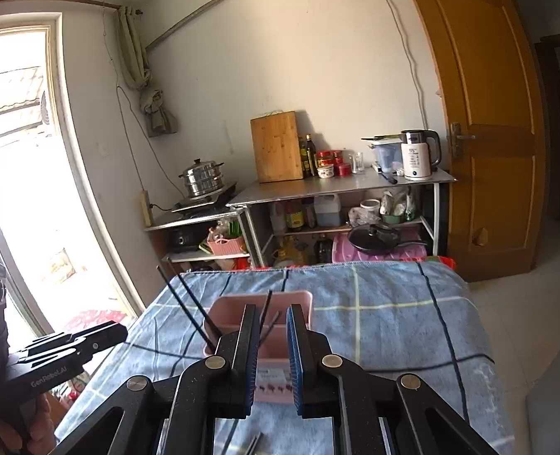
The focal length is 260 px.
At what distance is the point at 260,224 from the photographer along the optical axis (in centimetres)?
151.3

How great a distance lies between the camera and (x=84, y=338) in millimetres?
151

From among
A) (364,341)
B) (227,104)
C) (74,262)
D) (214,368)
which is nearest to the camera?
(214,368)

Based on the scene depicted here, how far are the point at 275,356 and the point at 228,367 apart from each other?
0.905 feet

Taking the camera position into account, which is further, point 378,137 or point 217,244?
point 217,244

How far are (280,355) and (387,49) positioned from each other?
1.691 metres

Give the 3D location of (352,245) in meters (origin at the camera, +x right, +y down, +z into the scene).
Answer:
(0.396, 0.092, 1.355)

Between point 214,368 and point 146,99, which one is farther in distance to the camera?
point 146,99

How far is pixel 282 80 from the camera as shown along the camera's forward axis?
1.443 meters

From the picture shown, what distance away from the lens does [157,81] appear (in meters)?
1.569

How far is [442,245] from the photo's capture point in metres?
1.254

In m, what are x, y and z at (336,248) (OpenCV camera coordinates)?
(0.332, 0.123, 1.476)

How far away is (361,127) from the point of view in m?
1.446

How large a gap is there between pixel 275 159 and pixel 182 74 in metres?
0.970

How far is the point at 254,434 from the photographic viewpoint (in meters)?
0.265

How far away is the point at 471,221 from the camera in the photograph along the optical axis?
1154mm

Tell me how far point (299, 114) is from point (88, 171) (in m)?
1.322

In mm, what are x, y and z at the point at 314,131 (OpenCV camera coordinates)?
(222, -610, 1532)

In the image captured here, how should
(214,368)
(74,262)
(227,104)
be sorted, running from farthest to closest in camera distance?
(74,262)
(227,104)
(214,368)

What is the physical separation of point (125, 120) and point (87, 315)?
6.083ft

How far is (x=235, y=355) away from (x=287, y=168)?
1.564m

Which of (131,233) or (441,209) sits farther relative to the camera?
(131,233)

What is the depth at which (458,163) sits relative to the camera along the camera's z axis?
106.1 cm
